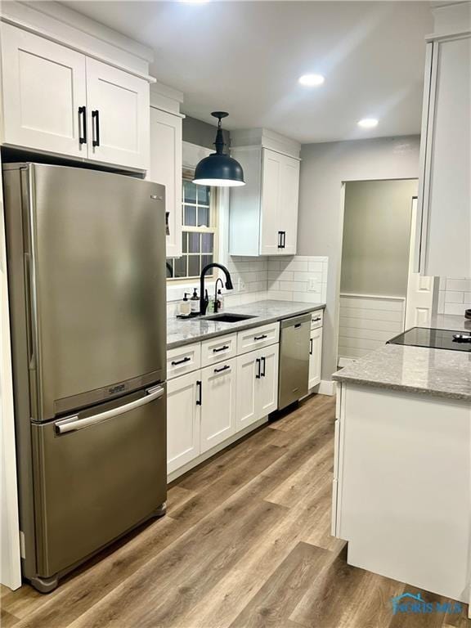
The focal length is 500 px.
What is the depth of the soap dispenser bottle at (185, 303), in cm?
377.9
